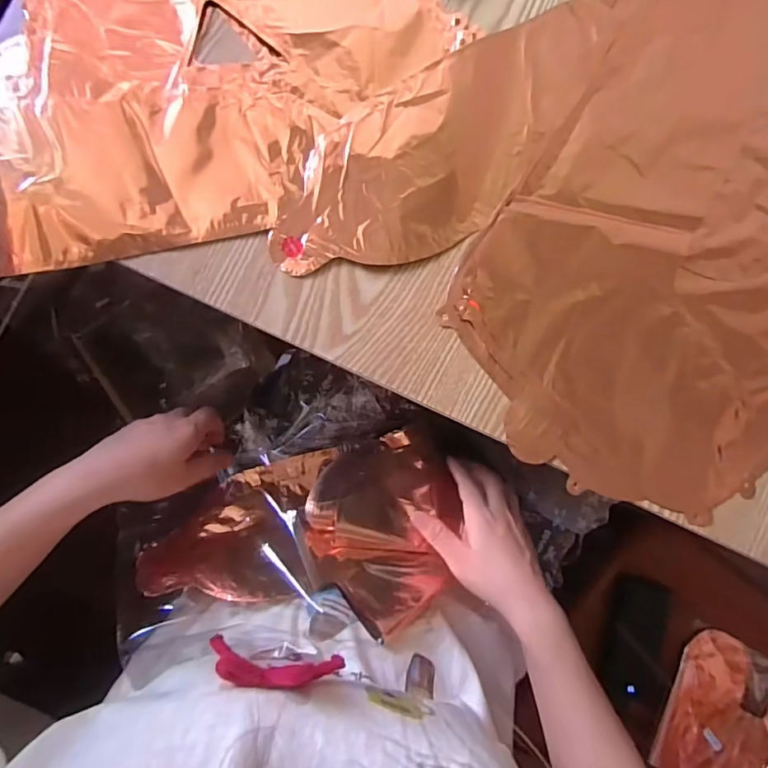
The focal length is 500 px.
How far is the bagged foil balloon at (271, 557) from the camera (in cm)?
43.0
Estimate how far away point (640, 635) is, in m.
0.690
